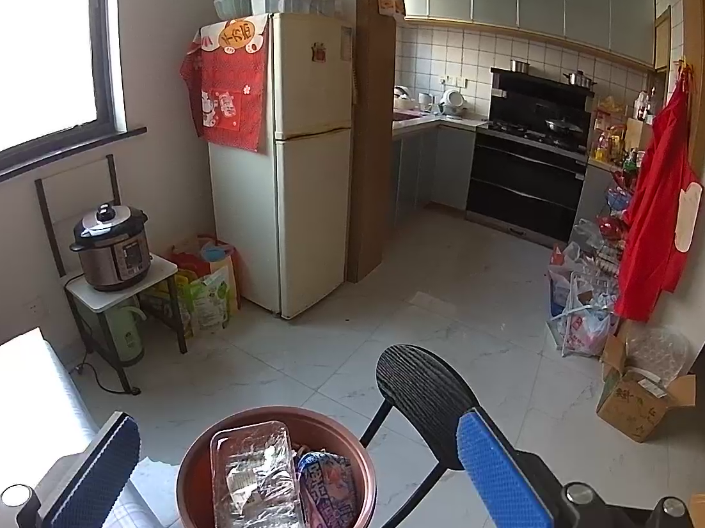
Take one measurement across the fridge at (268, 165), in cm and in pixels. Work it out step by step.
True span ≈ 65.5 cm
Opposite edges: (209, 165), (350, 166)
Span in the image = √((350 − 209)² + (166 − 165)²) = 141 px
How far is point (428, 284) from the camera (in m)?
2.20
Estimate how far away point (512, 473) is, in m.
0.08
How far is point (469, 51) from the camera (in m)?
2.72
